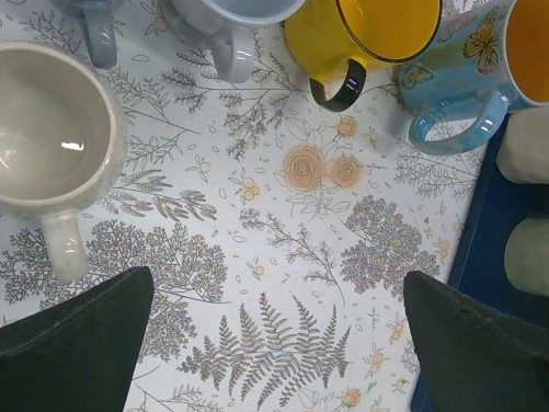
**Question:** If someone pokes the left side of the handle located at (61, 232) from the camera's perspective, does it slide closer or farther with respect to the blue mug located at (504, 57)?
**Answer:** Closer

**Question:** Does nudging the handle located at (61, 232) on its left side, as the camera sees it, move it farther or closer, relative to the blue mug located at (504, 57)?
**Answer:** Closer

**Question:** If the image were displayed upside down on a monitor, which of the blue mug located at (504, 57) or the handle located at (61, 232) would a viewer see further up the screen?
**Answer:** The handle

**Question:** Would someone be mistaken to describe the handle located at (61, 232) as bigger than the blue mug located at (504, 57)?
**Answer:** Yes

